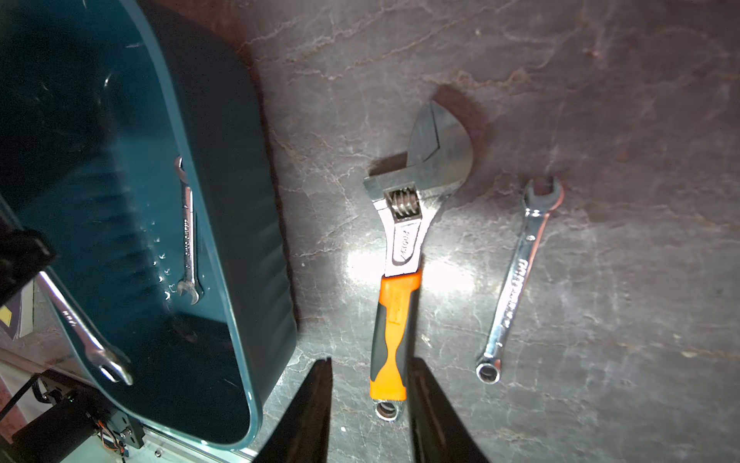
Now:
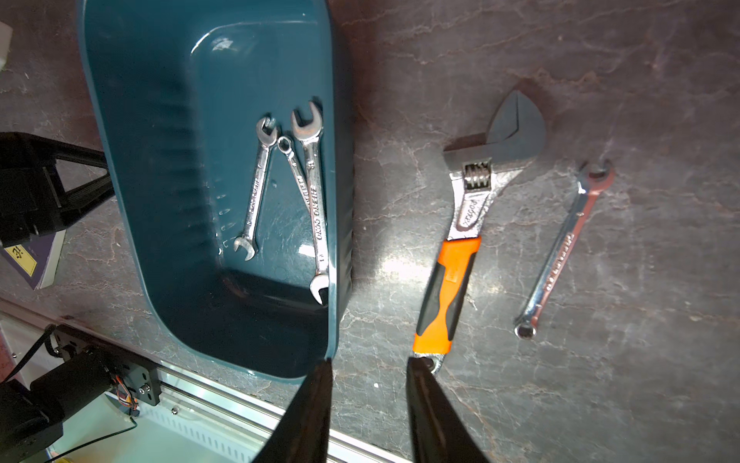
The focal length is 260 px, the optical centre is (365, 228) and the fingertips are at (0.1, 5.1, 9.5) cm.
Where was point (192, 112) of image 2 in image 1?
[112, 156]
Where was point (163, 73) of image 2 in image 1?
[69, 121]
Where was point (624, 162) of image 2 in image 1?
[576, 173]
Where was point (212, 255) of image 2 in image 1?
[159, 301]
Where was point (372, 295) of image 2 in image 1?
[322, 335]
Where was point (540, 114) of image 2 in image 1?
[462, 127]
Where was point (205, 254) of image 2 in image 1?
[150, 301]
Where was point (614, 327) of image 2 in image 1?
[592, 366]
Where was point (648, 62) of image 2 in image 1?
[586, 49]
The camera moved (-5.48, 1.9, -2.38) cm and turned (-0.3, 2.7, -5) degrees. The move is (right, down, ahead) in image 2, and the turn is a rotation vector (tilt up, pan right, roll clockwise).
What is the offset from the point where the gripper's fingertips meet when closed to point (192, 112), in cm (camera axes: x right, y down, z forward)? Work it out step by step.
In image 1: (112, 156)
Lens distortion: small
Corrected for the turn = (112, 156) rotated by (0.3, -2.7, 5) degrees = (94, 128)
Parallax in x = 94 − 192 = -98 px
Pixels from centre = 94 − 365 = -271 px
Depth = (focal length × move right − pixels from centre × move ahead) / parallax = (260 × (-5.48) − (-271) × (-2.38)) / (-98) = (-1424.8 − 644.98) / (-98) = -2069.78 / (-98) = 21.1 cm
Right of the camera ≈ -14.2 cm
Down from the camera ≈ -8.7 cm
Offset = (right, down, depth) − fingertips = (-14.2, -8.7, 21.1) − (0.1, 5.1, 9.5) = (-14.3, -13.8, 11.6) cm
Is that point where the fingertips would close? no
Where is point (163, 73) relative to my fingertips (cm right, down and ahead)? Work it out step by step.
In image 1: (69, 121)
Lens distortion: small
Corrected for the turn = (69, 121) rotated by (0.3, -2.7, 5) degrees = (50, 86)
Parallax in x = 50 − 163 = -113 px
Pixels from centre = 50 − 365 = -315 px
Depth = (focal length × move right − pixels from centre × move ahead) / parallax = (260 × (-5.48) − (-315) × (-2.38)) / (-113) = (-1424.8 − 749.7) / (-113) = -2174.5 / (-113) = 19.2 cm
Right of the camera ≈ -15.0 cm
Down from the camera ≈ -10.7 cm
Offset = (right, down, depth) − fingertips = (-15.0, -10.7, 19.2) − (0.1, 5.1, 9.5) = (-15.1, -15.8, 9.7) cm
Is that point where the fingertips would close? no
